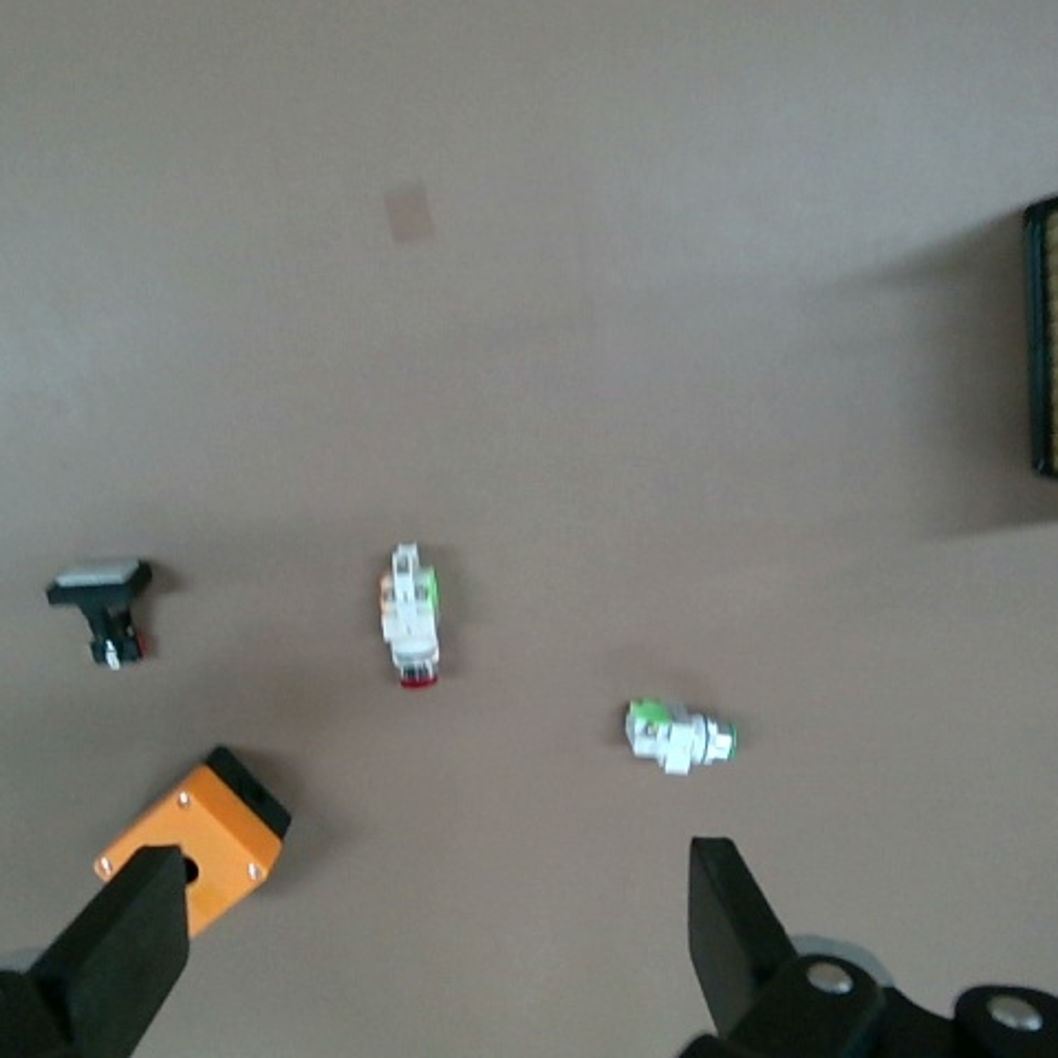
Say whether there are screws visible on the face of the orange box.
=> Yes, there are screws.
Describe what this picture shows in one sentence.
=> A black gripper is held over a plain grey-brown surface with an orange and black box, two mostly white parts and a small black part with a grey top scattered on it.
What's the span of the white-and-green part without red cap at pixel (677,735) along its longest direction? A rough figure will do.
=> The estimated length of the white-and-green part without red cap at pixel (677,735) is 70 mm.
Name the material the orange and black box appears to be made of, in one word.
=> Plastic
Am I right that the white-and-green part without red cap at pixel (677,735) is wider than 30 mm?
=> yes
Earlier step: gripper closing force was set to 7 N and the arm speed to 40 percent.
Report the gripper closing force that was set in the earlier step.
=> 7 N
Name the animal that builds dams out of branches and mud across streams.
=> The beaver
